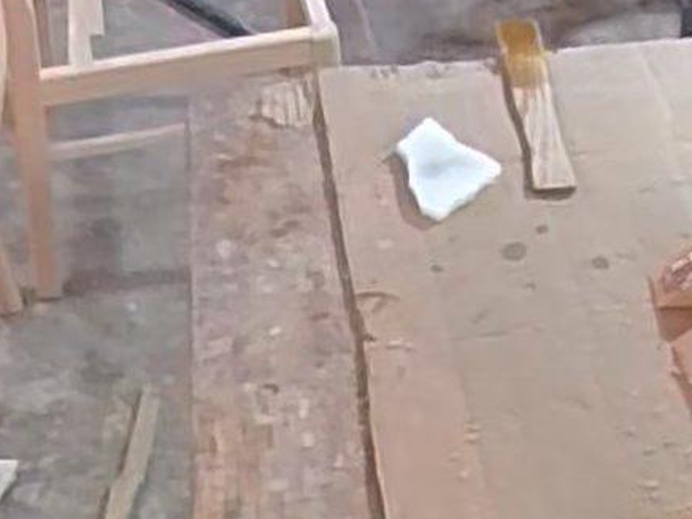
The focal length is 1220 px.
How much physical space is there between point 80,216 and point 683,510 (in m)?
1.575

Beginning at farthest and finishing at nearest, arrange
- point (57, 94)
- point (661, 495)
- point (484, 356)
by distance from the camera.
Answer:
point (57, 94)
point (484, 356)
point (661, 495)

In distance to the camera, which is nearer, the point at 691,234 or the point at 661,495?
the point at 661,495

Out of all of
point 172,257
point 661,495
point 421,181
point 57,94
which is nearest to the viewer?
point 661,495

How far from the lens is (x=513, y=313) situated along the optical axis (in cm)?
81.7

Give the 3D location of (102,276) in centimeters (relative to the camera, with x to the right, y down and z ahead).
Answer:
(-40.7, 2.9, 204.6)

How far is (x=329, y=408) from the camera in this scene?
0.763 metres

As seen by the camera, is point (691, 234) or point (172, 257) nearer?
point (691, 234)

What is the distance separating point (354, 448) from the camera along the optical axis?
0.740 m

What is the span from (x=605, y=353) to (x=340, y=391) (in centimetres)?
17.4

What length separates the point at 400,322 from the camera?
31.97 inches

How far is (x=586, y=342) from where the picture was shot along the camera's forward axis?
0.801 m

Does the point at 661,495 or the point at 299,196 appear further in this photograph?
the point at 299,196

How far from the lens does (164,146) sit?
2210 mm

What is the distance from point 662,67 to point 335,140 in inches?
11.21

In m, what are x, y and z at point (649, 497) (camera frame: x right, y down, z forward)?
(0.176, 0.138, 0.710)

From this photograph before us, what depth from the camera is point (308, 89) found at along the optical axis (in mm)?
1000

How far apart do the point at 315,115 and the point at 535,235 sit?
0.715 ft

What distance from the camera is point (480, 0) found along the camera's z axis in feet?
8.748

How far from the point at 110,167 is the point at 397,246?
147.5 centimetres

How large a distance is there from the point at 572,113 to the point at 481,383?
28.7 centimetres

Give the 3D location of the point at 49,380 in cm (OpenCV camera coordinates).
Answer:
(-45.4, 18.5, 188.1)

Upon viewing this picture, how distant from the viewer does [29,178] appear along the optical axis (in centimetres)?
215.6
